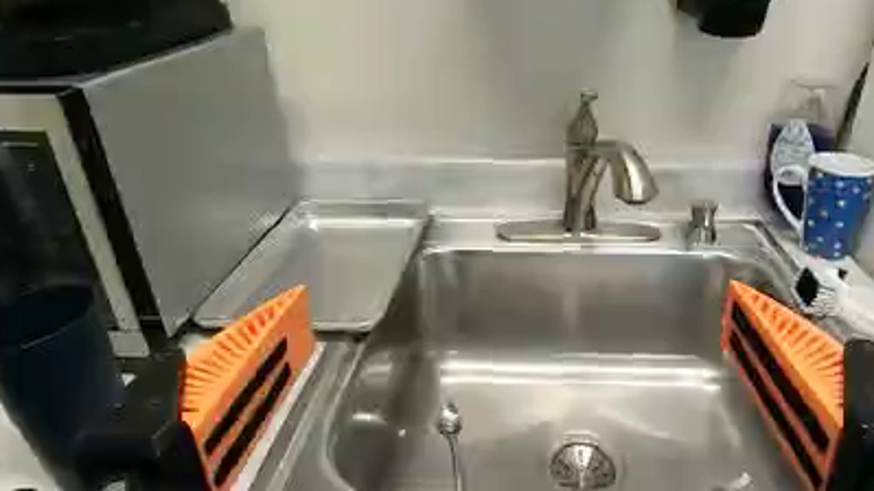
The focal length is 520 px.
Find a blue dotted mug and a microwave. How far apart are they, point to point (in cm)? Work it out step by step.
Blue dotted mug: at (840, 180), depth: about 71.4 cm
Microwave: at (130, 180), depth: about 52.4 cm
Difference across the image: about 83.3 cm
Depth difference = 71.4 - 52.4 = 19.0 cm
Total distance = sqrt(difference across the image^2 + depth difference^2) = sqrt(83.3^2 + 19.0^2) = 85.4 cm
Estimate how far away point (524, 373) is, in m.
0.831
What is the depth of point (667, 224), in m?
0.866
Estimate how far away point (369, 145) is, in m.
0.910
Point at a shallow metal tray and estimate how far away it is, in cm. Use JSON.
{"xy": [349, 250], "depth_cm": 80.0}
